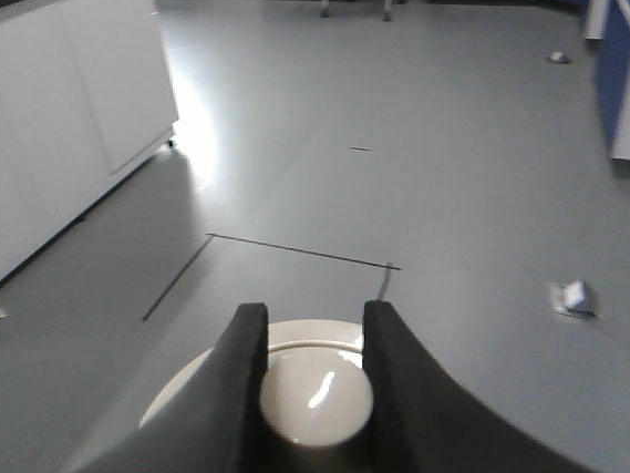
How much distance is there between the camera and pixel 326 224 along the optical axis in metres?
1.87

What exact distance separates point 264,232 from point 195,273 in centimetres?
28.5

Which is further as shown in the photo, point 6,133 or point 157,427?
point 6,133

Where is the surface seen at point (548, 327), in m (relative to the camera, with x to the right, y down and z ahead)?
(0.604, 0.234, 1.441)

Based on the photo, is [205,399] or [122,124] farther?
[122,124]

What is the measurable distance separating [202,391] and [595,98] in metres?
2.95

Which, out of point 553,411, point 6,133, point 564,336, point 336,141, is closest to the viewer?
point 553,411

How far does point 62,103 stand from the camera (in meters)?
1.74

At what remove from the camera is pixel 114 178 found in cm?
205.6

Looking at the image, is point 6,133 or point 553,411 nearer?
point 553,411

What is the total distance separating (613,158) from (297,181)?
48.34 inches

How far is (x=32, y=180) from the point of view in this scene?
65.73 inches

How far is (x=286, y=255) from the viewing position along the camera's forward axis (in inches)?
68.33

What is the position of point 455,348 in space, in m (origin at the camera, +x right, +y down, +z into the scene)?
(0.353, 0.280, 1.397)

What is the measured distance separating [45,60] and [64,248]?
0.61 m

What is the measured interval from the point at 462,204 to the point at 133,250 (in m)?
1.13

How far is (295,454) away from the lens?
93 millimetres

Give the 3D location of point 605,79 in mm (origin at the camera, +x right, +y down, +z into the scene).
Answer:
(1197, -651, 2250)

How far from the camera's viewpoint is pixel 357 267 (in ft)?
5.50

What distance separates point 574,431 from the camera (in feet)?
3.92

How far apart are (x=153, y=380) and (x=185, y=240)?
23.00 inches

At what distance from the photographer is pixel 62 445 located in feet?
3.99

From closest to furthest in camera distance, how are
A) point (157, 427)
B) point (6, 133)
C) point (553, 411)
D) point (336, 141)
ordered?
point (157, 427) < point (553, 411) < point (6, 133) < point (336, 141)
